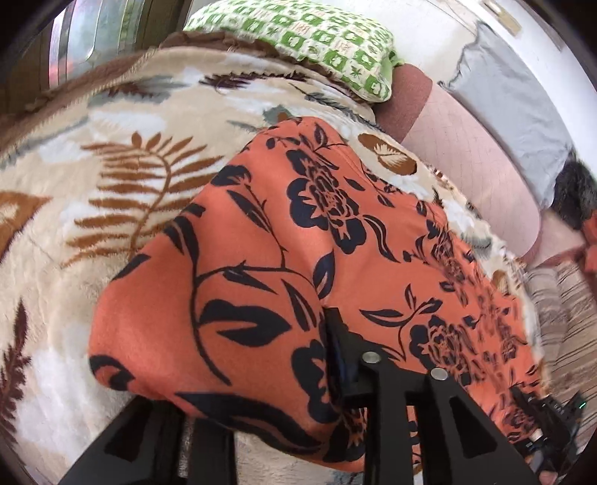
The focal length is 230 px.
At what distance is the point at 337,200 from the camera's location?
17.2cm

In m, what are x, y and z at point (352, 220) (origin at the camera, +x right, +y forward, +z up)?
(0.042, 0.171, 0.028)

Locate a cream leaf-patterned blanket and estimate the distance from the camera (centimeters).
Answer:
(111, 179), 12.3 centimeters

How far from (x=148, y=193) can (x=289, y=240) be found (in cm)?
10.3

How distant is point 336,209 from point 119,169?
0.17 metres

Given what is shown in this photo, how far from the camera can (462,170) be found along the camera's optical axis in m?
0.46

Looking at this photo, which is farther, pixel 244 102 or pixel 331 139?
pixel 244 102

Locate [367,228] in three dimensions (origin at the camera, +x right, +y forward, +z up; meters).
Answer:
(0.056, 0.176, 0.022)

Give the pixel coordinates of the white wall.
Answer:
[428, 22]

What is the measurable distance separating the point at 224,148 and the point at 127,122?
12.0 cm

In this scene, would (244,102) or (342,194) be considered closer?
(342,194)

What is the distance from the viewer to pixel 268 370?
68 mm

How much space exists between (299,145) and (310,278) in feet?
0.39

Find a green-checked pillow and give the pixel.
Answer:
(317, 40)

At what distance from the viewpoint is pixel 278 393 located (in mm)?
64

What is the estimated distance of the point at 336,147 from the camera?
212mm

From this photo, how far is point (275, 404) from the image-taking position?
0.202 feet

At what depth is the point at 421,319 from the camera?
15.5 cm

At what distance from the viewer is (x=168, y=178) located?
143 mm

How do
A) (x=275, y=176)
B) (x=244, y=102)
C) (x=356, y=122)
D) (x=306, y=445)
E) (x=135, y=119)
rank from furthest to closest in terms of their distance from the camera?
(x=356, y=122) → (x=244, y=102) → (x=135, y=119) → (x=275, y=176) → (x=306, y=445)
